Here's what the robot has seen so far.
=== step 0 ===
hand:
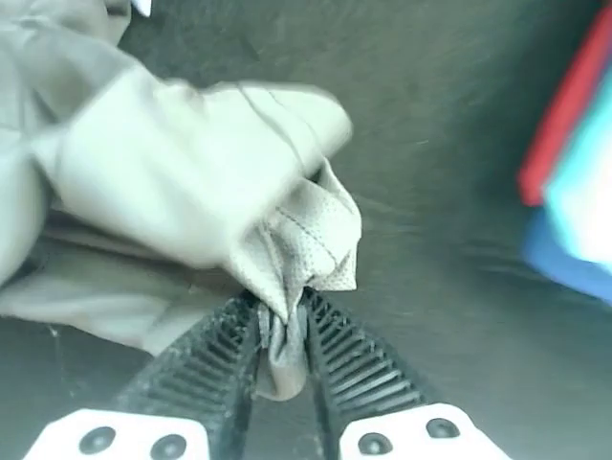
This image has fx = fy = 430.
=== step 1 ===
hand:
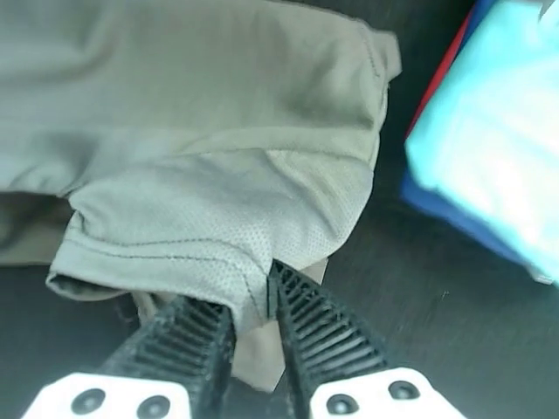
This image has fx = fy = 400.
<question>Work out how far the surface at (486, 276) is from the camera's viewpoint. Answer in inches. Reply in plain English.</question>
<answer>I'd say 11.1 inches.</answer>
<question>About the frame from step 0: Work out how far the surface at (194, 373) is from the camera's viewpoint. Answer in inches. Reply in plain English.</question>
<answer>About 3.6 inches.</answer>
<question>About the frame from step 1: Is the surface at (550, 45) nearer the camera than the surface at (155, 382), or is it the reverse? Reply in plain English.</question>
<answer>The surface at (155, 382) is closer to the camera.</answer>
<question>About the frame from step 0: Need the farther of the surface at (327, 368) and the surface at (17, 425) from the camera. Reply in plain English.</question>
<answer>The farther one is the surface at (17, 425).</answer>
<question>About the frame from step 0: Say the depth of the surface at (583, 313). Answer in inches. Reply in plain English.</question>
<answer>I'd estimate 8.6 inches.</answer>
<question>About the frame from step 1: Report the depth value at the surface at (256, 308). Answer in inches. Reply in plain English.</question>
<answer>Somewhere near 4.7 inches.</answer>
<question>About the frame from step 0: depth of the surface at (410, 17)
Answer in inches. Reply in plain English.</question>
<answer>Roughly 7.4 inches.</answer>
